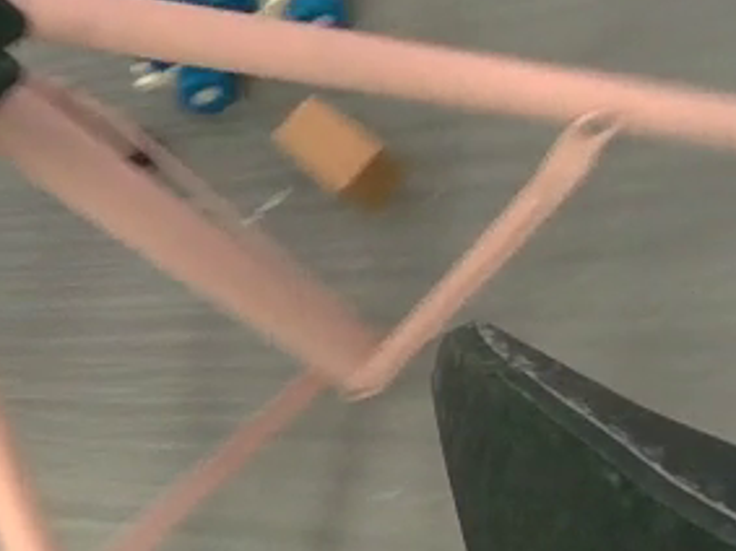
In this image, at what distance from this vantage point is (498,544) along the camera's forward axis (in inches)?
5.32

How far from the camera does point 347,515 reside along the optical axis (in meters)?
0.427

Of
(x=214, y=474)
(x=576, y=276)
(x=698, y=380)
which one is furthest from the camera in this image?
(x=214, y=474)

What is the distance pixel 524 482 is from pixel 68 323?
0.441m

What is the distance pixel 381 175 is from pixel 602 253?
0.094 meters

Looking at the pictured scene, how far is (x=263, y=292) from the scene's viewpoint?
1.134ft

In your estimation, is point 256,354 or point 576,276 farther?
point 256,354

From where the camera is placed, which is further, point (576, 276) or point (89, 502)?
point (89, 502)

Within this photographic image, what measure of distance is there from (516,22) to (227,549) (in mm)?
243

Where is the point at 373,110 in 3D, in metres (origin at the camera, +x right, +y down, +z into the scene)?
(0.000, -0.072, 0.498)

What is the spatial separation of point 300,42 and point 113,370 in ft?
0.959

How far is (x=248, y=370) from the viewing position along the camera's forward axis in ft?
1.553

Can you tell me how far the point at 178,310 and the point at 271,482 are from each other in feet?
0.328

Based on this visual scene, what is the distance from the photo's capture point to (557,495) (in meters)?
0.118

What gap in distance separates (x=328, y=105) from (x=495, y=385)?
1.272 ft

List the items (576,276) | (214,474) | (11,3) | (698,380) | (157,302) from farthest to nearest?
(157,302) > (214,474) > (576,276) > (698,380) > (11,3)

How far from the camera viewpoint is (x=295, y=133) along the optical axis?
1.584 ft

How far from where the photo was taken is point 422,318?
1.188ft

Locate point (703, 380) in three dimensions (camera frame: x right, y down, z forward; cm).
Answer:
(10.3, 3.3, 38.8)

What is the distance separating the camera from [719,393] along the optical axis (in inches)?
15.14

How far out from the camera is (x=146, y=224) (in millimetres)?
303

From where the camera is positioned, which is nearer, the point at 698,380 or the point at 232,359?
the point at 698,380

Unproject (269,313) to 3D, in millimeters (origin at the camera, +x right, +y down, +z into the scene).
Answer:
(-32, 12, 351)
